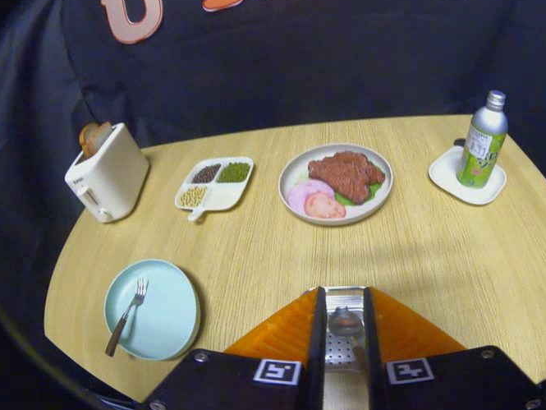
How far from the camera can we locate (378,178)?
1.444 feet

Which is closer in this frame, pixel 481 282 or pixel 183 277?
pixel 481 282

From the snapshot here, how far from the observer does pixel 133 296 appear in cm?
40.6

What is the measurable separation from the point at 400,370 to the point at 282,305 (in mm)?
307

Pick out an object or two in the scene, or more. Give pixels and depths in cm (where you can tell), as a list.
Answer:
- small white square coaster [476, 196]: 36.3 cm
- spoon [345, 321]
- cream toaster [107, 182]
- plate [153, 310]: 38.3 cm
- wooden table [453, 262]: 30.9 cm
- metal bottle [484, 140]: 29.6 cm

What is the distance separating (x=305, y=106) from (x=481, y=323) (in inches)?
27.80

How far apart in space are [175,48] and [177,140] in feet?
1.302

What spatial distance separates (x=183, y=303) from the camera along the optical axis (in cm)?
37.5

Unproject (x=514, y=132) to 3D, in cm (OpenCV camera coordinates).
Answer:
(72.3, -24.8, 54.7)

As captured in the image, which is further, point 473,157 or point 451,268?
point 473,157

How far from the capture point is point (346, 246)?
387mm

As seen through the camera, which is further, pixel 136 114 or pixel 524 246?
pixel 136 114

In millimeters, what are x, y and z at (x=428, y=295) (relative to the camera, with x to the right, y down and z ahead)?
(192, 143, 291)

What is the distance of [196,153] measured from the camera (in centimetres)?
72.2

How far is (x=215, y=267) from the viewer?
1.404 ft

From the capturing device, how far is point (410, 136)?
1.750 ft

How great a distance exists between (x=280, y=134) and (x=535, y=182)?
24.31 inches

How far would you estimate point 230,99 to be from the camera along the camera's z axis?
0.745m
